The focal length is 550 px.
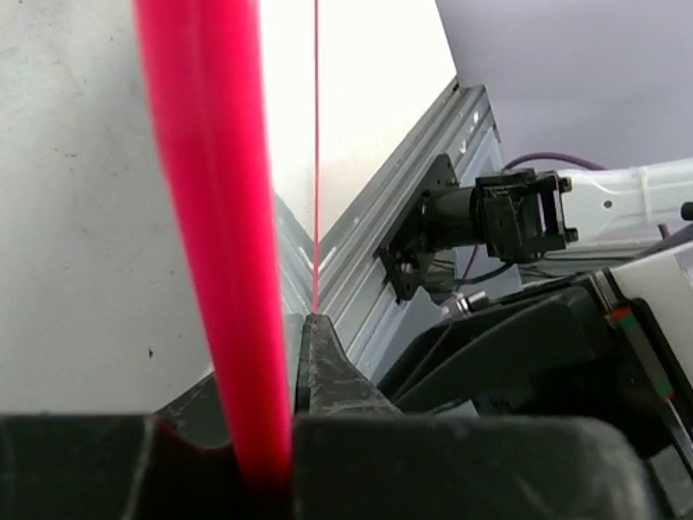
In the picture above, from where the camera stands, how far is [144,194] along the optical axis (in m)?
0.308

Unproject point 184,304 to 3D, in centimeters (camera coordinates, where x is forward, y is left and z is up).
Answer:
(32.8, 9.8, -2.7)

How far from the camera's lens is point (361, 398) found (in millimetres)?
87

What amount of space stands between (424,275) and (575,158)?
1.190 ft

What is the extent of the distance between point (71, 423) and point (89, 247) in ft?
0.889

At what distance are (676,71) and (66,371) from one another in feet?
2.434

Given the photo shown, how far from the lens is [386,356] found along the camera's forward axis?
1.726 feet

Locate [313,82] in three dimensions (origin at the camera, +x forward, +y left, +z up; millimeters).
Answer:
(455, 28, 147)

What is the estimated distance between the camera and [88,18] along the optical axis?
0.940 ft

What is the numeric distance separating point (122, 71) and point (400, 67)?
1.172 feet

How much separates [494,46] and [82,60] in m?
0.605

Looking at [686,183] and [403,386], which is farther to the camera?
[686,183]

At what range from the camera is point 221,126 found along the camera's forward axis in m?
0.041

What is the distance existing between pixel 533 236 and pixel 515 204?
1.35 inches

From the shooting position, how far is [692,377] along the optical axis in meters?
0.173

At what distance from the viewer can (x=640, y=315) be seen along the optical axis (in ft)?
0.577

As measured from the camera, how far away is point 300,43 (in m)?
0.444

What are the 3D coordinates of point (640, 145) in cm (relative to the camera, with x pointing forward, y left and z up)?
(75.5, -39.6, 15.4)

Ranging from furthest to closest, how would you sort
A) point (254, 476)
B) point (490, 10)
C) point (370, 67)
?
1. point (490, 10)
2. point (370, 67)
3. point (254, 476)

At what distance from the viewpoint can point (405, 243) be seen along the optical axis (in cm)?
55.8

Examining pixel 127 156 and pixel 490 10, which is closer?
pixel 127 156

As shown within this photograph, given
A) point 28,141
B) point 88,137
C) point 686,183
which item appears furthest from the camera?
point 686,183

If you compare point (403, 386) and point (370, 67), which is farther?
point (370, 67)
